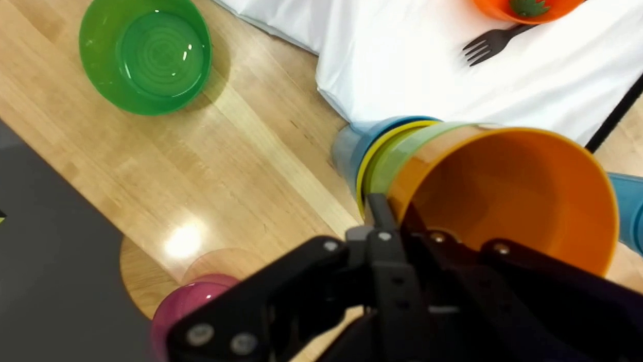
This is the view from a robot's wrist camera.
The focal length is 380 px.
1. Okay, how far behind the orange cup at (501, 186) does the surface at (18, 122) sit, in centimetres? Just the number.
19.3
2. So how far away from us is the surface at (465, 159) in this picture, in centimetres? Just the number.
23.5
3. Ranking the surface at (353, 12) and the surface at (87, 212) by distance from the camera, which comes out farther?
surface at (87, 212)
